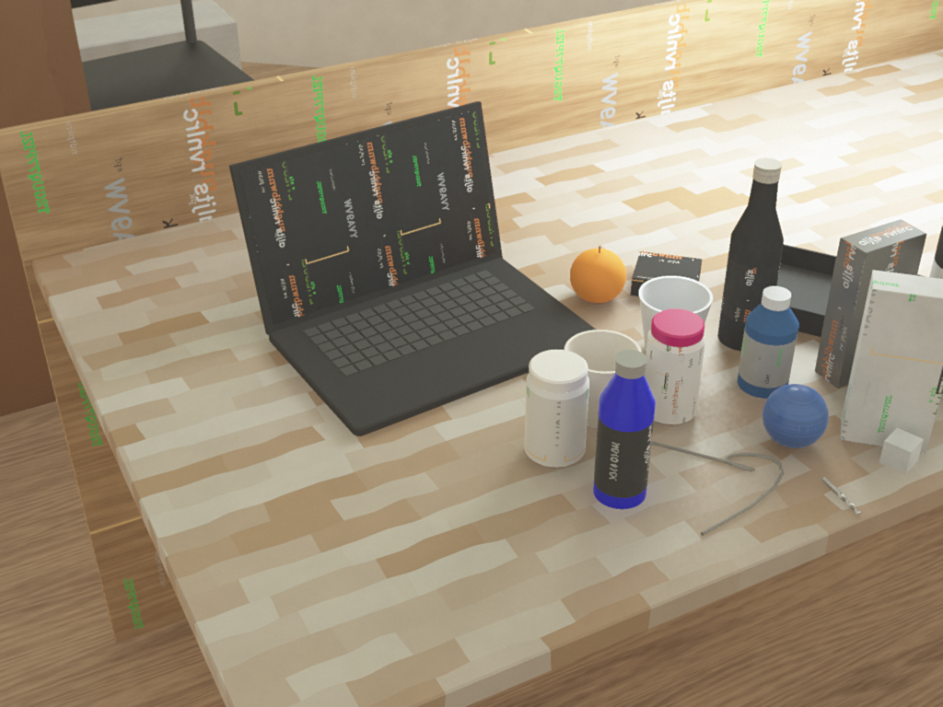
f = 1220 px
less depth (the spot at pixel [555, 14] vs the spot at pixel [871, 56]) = the spot at pixel [871, 56]
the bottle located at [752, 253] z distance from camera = 5ft
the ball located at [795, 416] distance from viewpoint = 4ft
